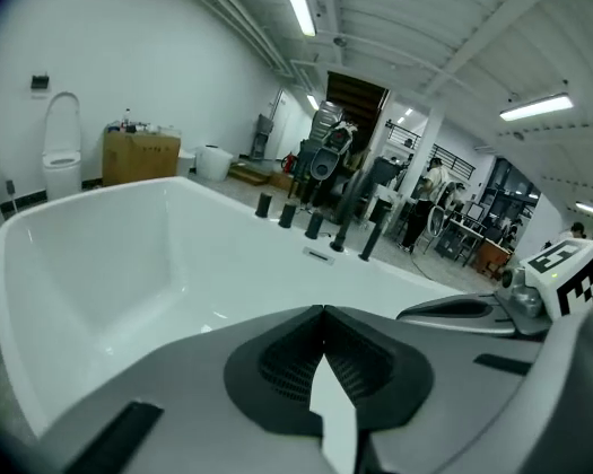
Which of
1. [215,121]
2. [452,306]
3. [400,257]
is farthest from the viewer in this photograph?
[215,121]

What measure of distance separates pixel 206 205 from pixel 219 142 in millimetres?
3066

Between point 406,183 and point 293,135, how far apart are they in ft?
14.060

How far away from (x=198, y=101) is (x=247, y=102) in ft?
4.210

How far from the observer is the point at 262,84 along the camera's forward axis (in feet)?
9.838

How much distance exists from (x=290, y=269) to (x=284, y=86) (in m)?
5.154

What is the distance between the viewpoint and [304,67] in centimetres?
264.4

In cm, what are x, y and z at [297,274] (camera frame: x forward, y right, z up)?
(61.1, 0.3, -13.6)

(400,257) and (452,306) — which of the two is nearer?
(452,306)

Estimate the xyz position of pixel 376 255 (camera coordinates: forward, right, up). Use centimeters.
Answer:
(204.7, 102.2, -25.5)

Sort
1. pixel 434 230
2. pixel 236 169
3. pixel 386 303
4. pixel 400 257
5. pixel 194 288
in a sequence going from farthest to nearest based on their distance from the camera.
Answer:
1. pixel 236 169
2. pixel 400 257
3. pixel 434 230
4. pixel 194 288
5. pixel 386 303

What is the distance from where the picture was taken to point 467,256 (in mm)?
2817

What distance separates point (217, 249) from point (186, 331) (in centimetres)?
36.8

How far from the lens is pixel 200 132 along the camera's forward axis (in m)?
2.435

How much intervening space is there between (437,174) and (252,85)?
3860 millimetres

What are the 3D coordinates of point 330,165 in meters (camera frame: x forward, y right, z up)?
(2.135, 0.441, 0.964)

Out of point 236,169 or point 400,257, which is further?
point 236,169

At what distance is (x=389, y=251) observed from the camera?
2274mm

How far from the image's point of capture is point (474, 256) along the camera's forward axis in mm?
2771

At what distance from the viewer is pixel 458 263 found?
2711 mm

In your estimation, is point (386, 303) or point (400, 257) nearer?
point (386, 303)

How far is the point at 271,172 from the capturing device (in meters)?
3.487

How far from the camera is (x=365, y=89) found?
107.13 inches
